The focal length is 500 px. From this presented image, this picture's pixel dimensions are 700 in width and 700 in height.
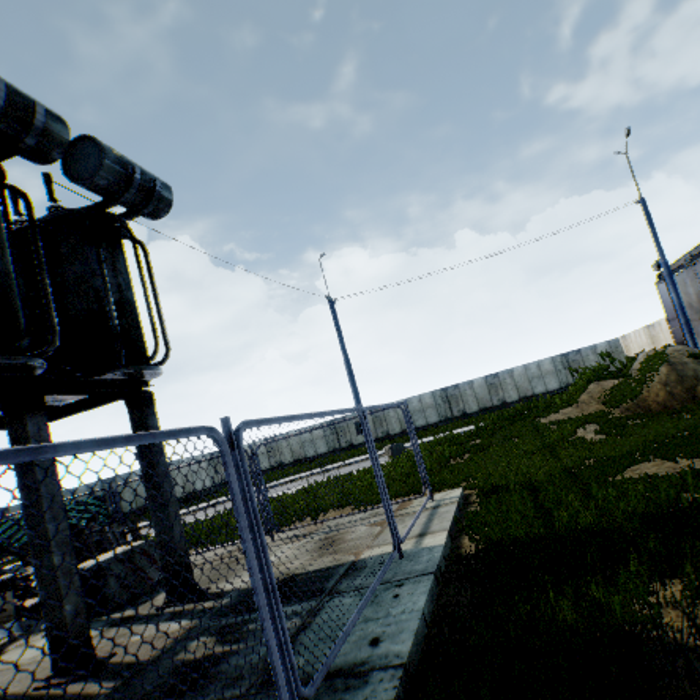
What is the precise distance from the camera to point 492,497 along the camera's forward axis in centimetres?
928

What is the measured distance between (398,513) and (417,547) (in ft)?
10.3

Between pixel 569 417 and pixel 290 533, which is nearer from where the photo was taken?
pixel 290 533

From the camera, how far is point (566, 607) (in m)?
4.00

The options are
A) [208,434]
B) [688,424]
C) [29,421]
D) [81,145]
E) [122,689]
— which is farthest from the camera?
[688,424]

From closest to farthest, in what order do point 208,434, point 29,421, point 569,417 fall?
point 208,434 < point 29,421 < point 569,417

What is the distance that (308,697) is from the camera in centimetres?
353

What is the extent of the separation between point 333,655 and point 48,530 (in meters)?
4.18

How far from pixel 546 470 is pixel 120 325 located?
328 inches

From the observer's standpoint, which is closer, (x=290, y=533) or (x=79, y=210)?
(x=79, y=210)

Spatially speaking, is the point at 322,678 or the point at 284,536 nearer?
the point at 322,678

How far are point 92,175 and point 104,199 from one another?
557 millimetres

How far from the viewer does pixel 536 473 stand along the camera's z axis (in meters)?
9.72

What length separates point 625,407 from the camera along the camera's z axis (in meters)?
14.3

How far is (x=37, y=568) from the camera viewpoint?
6.39 metres

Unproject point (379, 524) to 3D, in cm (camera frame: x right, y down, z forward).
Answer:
(61, 343, 975)

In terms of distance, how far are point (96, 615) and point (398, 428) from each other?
3823 cm

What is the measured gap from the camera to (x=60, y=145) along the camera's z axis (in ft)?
25.2

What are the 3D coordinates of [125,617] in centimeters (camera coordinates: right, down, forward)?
(-356, 432, 837)

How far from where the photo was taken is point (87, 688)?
563 centimetres

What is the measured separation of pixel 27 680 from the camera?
6577 millimetres

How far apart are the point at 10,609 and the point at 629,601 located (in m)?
10.4

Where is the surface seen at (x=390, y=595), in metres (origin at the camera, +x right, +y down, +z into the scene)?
(0.48, 2.78, 5.58)
